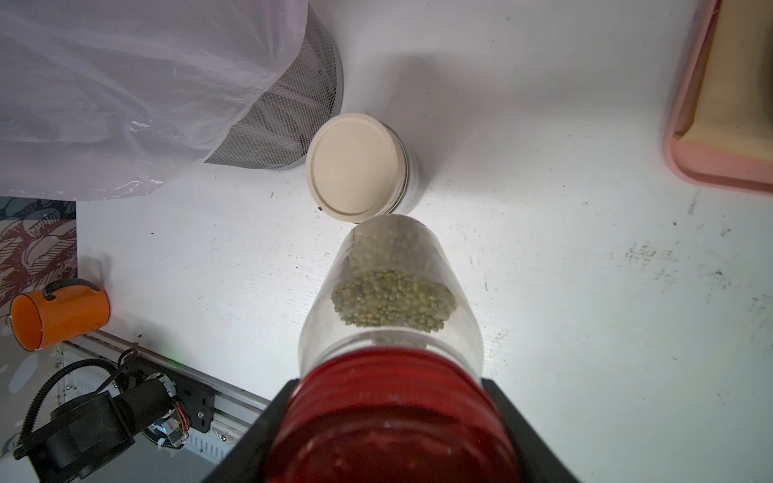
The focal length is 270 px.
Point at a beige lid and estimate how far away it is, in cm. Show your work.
Location: (355, 159)
Endpoints: (308, 185), (401, 147)
Span in pixels = √((401 - 308)² + (185 - 147)²) = 100 px
Actual span ≈ 8.1 cm
Depth = focal length × actual span / span in pixels = 270 × 8.1 / 100 = 21.9 cm
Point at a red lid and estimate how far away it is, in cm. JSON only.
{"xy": [363, 409], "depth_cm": 5.5}
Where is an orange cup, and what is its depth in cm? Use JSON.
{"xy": [79, 312], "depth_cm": 45.2}
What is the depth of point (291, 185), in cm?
36.4
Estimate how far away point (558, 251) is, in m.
0.28
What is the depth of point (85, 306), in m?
0.46
